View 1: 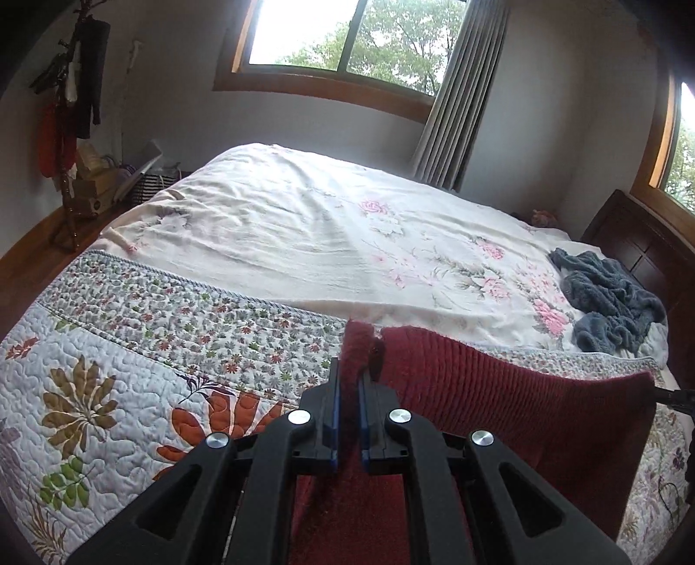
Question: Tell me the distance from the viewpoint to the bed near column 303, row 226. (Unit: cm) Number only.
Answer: 61.7

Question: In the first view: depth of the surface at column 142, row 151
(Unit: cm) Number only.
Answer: 139.2

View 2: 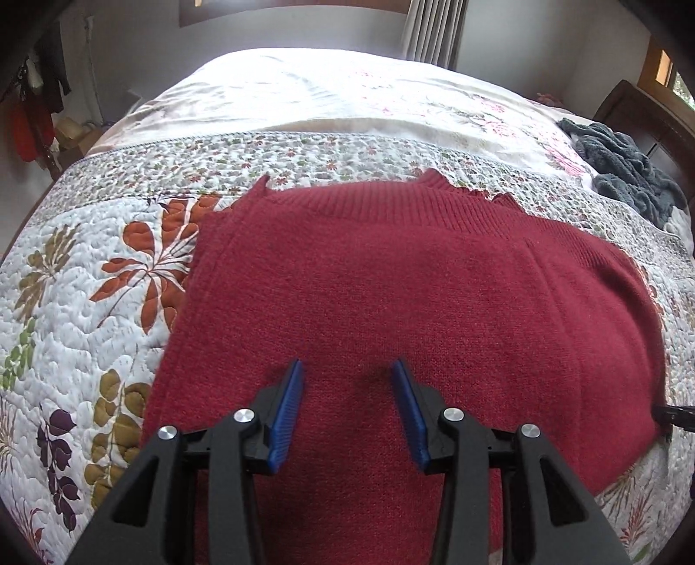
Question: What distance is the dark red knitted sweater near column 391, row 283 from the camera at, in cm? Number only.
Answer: 15.9

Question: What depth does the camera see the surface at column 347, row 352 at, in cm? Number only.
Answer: 13.2

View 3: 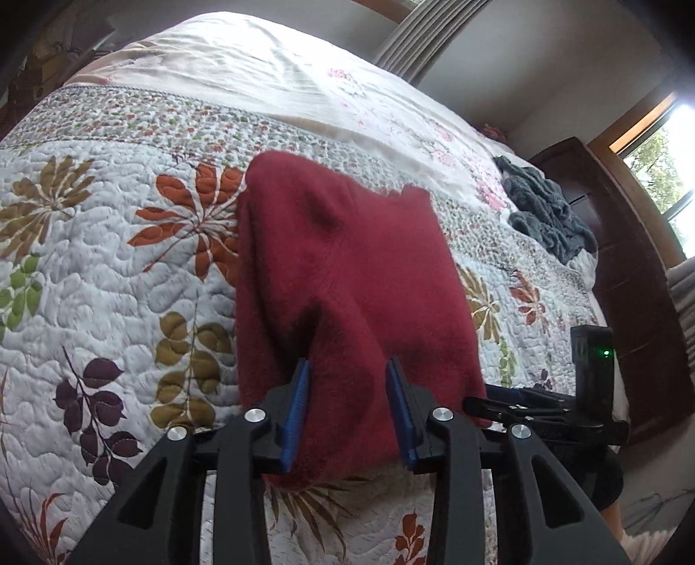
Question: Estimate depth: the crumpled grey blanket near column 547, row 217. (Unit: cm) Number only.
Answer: 80.1

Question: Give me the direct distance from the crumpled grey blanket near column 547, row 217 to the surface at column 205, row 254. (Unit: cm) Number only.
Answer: 112.6

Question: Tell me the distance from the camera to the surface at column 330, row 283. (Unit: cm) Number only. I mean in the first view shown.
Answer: 48.1

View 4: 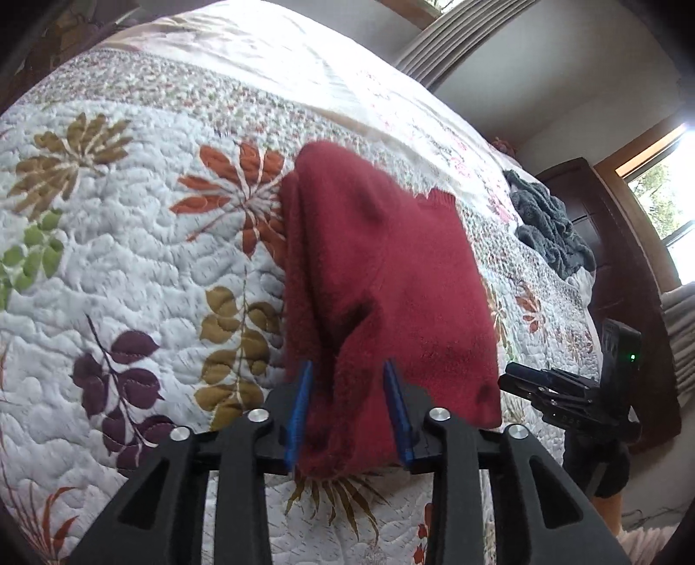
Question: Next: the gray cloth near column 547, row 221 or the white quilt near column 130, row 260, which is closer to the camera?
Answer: white quilt

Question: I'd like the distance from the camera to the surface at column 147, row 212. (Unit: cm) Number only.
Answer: 14.1

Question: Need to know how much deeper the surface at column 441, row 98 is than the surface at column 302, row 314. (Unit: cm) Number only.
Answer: 113.3

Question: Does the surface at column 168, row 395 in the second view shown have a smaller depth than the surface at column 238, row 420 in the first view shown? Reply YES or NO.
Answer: YES

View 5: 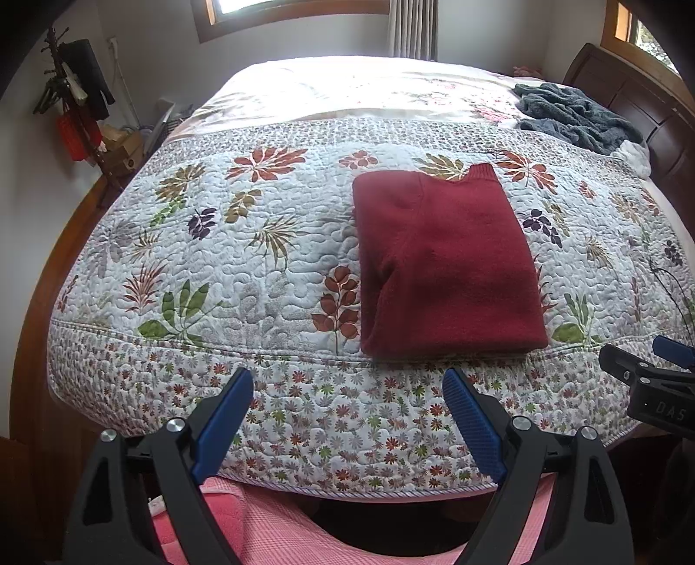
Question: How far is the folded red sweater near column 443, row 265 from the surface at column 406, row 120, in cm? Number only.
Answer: 55.0

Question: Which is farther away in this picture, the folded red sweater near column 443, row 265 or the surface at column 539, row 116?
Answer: surface at column 539, row 116

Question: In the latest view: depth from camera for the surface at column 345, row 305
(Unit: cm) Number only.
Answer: 33.0

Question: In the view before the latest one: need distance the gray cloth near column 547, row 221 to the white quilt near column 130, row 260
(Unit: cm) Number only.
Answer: 122.7

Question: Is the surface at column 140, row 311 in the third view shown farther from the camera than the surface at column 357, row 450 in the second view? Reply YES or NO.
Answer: YES

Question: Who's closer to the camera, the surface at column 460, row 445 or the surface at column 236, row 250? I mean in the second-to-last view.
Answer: surface at column 460, row 445

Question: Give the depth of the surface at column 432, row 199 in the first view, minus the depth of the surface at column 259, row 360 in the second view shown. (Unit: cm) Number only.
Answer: 85.6

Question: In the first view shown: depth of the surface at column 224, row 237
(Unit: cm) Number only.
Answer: 51.2

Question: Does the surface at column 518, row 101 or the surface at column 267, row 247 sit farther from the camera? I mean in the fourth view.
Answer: surface at column 518, row 101

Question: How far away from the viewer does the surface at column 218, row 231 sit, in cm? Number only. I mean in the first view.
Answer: 51.8

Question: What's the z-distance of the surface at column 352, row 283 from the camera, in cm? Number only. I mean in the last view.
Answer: 34.7

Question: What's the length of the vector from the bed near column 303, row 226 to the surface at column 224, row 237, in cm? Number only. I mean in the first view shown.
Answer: 19.3

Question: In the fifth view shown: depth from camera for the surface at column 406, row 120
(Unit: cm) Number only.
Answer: 60.8

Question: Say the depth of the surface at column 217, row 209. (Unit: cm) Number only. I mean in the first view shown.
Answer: 57.6

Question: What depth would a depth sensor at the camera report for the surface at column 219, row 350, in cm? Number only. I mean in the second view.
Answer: 12.0

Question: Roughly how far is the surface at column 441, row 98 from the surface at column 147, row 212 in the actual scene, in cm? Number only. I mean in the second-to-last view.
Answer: 185.4

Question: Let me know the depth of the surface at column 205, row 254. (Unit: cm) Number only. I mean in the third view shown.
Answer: 19.5

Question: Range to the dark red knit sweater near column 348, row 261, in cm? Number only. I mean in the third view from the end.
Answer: 20.3

